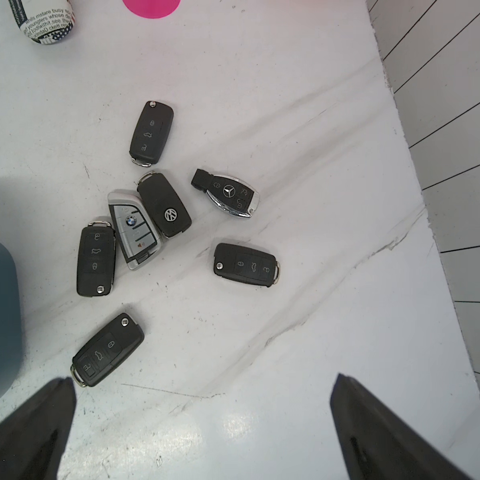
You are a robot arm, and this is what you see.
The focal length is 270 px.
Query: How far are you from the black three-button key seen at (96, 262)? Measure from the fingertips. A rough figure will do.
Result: 19 centimeters
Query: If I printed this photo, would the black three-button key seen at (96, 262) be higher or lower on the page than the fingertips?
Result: higher
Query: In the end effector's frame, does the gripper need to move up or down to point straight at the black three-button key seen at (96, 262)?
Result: down
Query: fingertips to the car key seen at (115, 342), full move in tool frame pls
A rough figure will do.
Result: left: 8 centimeters / down: 10 centimeters / forward: 11 centimeters
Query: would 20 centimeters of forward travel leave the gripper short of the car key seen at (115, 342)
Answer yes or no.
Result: no
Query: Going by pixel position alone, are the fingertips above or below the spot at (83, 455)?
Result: above
